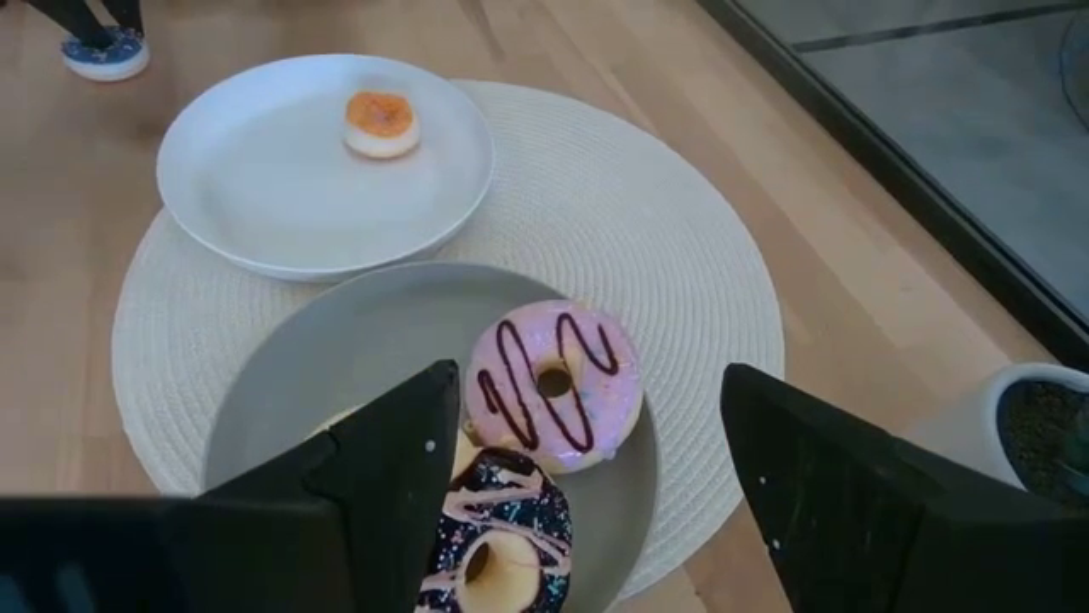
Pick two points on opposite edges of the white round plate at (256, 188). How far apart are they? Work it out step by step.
Real size ≈ 19.9 cm
Opposite edges: (163, 208), (483, 121)
Size in pixels = √((483 − 163)² + (208 − 121)²) = 332 px
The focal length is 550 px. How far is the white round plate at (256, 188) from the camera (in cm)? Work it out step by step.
Depth = focal length × real size ÷ size in pixels = 550 × 19.9 ÷ 332 = 33.0 cm
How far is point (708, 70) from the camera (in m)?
0.481
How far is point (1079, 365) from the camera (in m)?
0.328
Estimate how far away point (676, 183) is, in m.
0.384
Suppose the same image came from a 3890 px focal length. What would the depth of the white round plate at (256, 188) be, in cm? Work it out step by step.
Depth = focal length × real size ÷ size in pixels = 3890 × 19.9 ÷ 332 = 233.2 cm
